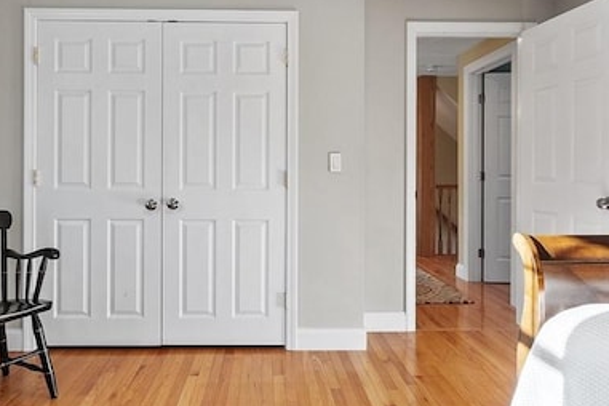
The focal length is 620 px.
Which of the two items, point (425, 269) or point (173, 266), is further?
point (425, 269)

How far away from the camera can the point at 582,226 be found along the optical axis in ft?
11.8

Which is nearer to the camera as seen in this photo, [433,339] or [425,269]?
[433,339]

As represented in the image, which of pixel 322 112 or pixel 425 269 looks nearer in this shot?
pixel 322 112

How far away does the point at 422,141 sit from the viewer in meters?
8.06

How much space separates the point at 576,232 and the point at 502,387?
1.01 metres

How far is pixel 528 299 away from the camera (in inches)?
85.7

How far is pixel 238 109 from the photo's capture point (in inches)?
148

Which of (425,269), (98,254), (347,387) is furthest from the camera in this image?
(425,269)

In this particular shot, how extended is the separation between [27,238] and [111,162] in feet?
2.24

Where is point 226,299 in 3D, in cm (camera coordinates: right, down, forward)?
(-48, 59, 381)

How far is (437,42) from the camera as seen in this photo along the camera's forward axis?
6.07 metres

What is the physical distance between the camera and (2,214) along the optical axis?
3281 millimetres

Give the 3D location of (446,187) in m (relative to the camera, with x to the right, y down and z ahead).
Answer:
(1.92, -0.21, 8.49)

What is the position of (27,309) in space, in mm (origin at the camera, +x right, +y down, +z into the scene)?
(-1333, 511, 2949)

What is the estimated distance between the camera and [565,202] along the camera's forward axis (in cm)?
375

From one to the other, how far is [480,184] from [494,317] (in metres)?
1.74

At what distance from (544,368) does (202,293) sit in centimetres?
226

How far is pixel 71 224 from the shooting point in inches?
147

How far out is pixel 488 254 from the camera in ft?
20.1

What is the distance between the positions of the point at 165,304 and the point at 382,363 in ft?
4.40

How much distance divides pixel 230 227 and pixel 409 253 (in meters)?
1.28

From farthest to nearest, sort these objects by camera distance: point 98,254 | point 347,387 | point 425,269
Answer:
1. point 425,269
2. point 98,254
3. point 347,387
